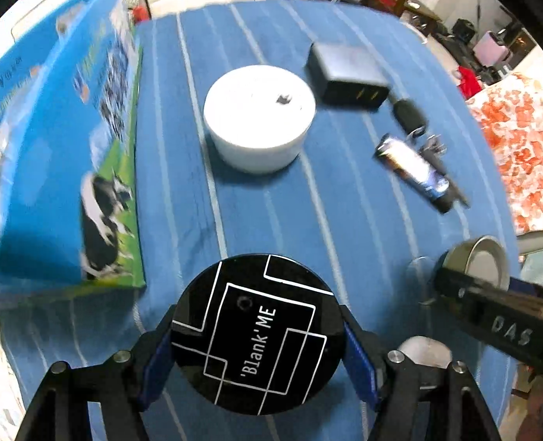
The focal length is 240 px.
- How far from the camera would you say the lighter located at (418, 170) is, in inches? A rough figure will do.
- 7 inches.
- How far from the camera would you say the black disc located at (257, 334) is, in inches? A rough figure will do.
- 3 inches.
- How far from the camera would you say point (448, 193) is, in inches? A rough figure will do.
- 7 inches.
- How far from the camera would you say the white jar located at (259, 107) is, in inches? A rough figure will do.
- 5 inches.
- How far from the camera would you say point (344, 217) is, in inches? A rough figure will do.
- 6 inches.
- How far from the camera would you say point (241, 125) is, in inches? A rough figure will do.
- 5 inches.
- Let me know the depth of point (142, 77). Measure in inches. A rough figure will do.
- 7 inches.
